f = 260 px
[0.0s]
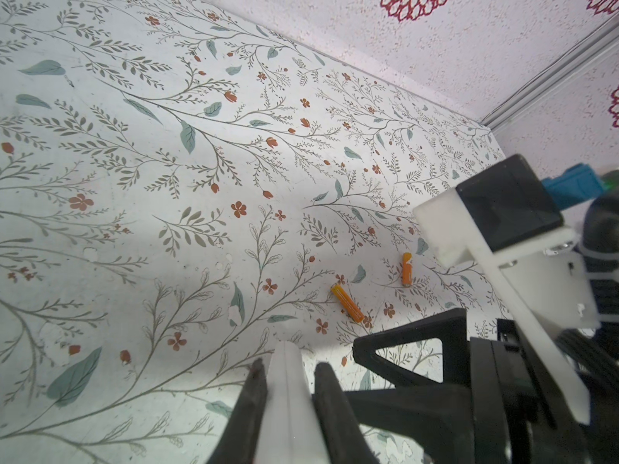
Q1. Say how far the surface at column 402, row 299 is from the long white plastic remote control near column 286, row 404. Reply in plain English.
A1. From the surface at column 402, row 299 to the long white plastic remote control near column 286, row 404 it is 27.9 cm.

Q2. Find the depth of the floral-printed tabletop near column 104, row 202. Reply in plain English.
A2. The distance between the lens and the floral-printed tabletop near column 104, row 202 is 20.3 cm.

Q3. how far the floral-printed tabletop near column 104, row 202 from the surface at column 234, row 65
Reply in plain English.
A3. A straight line from the floral-printed tabletop near column 104, row 202 to the surface at column 234, row 65 would be 24.7 cm long.

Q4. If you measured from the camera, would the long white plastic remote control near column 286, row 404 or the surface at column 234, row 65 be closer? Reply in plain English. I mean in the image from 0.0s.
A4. Between the long white plastic remote control near column 286, row 404 and the surface at column 234, row 65, the one more in the foreground is the long white plastic remote control near column 286, row 404.

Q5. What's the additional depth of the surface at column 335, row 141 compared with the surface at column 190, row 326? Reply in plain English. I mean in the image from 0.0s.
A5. Compared with the surface at column 190, row 326, the surface at column 335, row 141 is farther from the lens by 18.4 cm.

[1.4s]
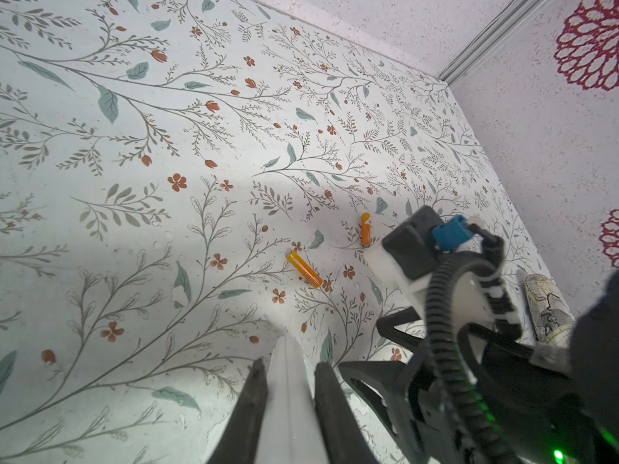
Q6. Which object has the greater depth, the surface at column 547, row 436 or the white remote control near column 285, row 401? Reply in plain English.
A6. Comparing the white remote control near column 285, row 401 and the surface at column 547, row 436, the more distant object is the surface at column 547, row 436.

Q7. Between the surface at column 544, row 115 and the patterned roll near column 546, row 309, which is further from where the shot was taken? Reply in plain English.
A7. As for the patterned roll near column 546, row 309 and the surface at column 544, row 115, the farther away is the surface at column 544, row 115.

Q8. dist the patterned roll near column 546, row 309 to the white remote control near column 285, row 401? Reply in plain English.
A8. The real-world distance between the patterned roll near column 546, row 309 and the white remote control near column 285, row 401 is approximately 54.8 cm.

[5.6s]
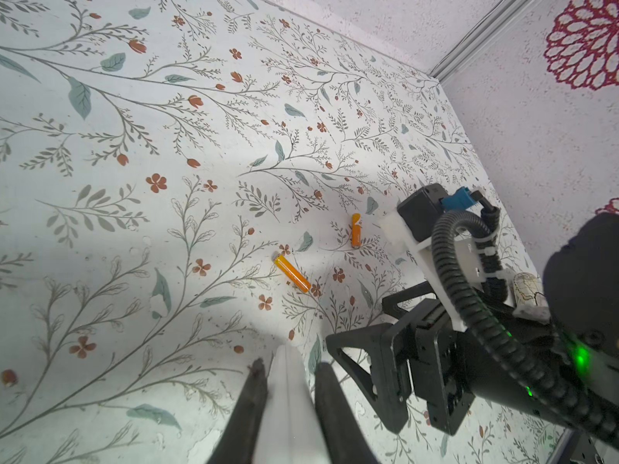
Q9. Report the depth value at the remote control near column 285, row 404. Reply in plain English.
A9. In this image, the depth of the remote control near column 285, row 404 is roughly 7.0 cm.

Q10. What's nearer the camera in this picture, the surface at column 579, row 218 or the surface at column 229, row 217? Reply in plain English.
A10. Between the surface at column 579, row 218 and the surface at column 229, row 217, the one closer to the camera is the surface at column 229, row 217.

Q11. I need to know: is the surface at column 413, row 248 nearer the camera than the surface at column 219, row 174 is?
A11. Yes

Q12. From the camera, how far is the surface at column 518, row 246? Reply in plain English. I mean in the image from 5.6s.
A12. The estimated depth of the surface at column 518, row 246 from the camera is 58.5 cm.

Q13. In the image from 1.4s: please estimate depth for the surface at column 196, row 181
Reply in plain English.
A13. The distance between the lens and the surface at column 196, row 181 is 24.2 cm.

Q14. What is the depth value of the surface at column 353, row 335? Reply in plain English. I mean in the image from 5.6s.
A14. The range from the camera to the surface at column 353, row 335 is 20.7 cm.

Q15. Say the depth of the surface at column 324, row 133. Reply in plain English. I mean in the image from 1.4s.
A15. Seen from the camera, the surface at column 324, row 133 lies at a depth of 37.2 cm.

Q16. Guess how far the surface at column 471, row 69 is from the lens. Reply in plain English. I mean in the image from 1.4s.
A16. In camera coordinates, the surface at column 471, row 69 has a depth of 72.4 cm.

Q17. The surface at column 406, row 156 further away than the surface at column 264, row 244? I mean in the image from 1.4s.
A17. Yes

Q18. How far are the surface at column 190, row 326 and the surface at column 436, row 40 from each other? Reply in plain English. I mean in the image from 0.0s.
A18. Between the surface at column 190, row 326 and the surface at column 436, row 40, the distance is 66.9 cm.

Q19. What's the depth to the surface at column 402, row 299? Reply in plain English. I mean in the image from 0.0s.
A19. The range from the camera to the surface at column 402, row 299 is 32.1 cm.

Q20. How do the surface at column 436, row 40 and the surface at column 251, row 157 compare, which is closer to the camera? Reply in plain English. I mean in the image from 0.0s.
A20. Of the surface at column 436, row 40 and the surface at column 251, row 157, the shallower in depth is the surface at column 251, row 157.

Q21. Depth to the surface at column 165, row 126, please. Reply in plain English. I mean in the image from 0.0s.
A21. The picture puts the surface at column 165, row 126 at a depth of 25.7 cm.

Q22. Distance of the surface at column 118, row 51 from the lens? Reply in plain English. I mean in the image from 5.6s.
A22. From the lens, the surface at column 118, row 51 is about 24.2 cm away.

